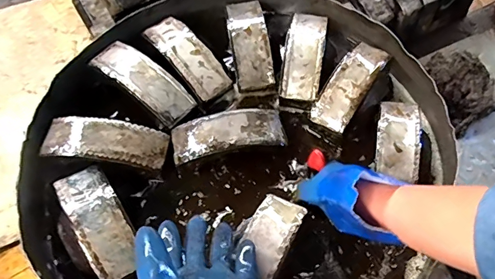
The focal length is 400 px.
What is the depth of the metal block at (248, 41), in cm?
64.2
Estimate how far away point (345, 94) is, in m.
0.590
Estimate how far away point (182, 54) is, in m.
0.607
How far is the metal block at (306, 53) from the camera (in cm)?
63.2
